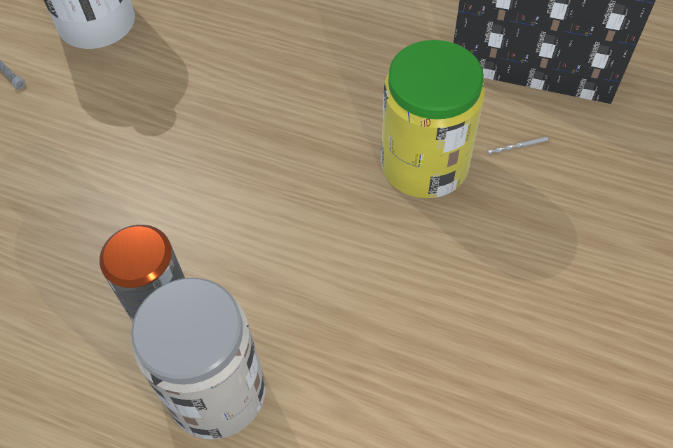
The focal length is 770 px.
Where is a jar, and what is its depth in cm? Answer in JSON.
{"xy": [430, 117], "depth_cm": 63.5}
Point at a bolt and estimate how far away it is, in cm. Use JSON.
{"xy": [12, 76], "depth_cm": 82.0}
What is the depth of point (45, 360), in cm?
66.1
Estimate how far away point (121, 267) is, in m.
0.554
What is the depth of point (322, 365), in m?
0.653
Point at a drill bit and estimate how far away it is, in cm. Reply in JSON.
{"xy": [519, 145], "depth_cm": 76.5}
